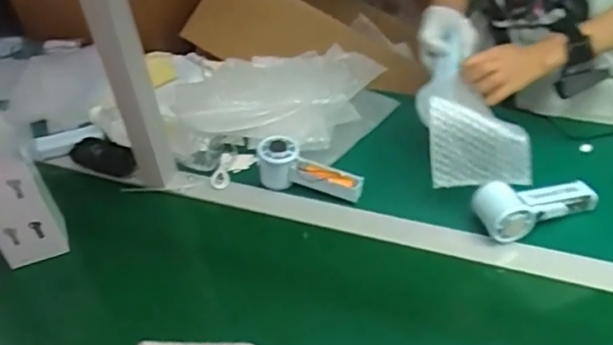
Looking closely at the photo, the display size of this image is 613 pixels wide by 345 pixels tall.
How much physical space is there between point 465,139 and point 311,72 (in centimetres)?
29.8

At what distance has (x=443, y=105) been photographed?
70.9 centimetres

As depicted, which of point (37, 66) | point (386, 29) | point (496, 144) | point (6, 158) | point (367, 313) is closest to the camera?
point (6, 158)

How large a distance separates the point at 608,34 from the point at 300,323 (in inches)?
23.69

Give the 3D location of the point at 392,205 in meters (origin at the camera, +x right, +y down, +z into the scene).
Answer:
(0.126, 0.047, 0.811)

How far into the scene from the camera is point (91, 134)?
35.03 inches

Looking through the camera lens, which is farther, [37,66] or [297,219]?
[37,66]

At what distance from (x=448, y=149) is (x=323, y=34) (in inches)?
19.81

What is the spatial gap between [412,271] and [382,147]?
0.654 ft

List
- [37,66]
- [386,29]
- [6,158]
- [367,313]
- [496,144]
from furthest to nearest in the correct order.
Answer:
[386,29]
[37,66]
[367,313]
[496,144]
[6,158]

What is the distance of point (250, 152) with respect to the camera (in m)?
0.865

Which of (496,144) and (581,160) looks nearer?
(496,144)

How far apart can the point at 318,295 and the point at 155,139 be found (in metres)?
0.345

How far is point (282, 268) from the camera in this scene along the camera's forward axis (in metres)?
0.771

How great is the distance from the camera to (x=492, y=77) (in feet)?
2.416

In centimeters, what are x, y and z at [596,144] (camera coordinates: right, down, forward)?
(44.0, -4.3, 84.3)

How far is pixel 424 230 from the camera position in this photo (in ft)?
2.401

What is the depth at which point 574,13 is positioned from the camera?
808mm

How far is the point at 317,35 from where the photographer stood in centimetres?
112.7

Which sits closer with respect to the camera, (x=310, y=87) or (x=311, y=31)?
(x=310, y=87)

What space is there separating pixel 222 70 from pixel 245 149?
7.73 inches

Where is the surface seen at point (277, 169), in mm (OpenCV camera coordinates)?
(-41, -4, 780)

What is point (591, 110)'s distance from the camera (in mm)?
860
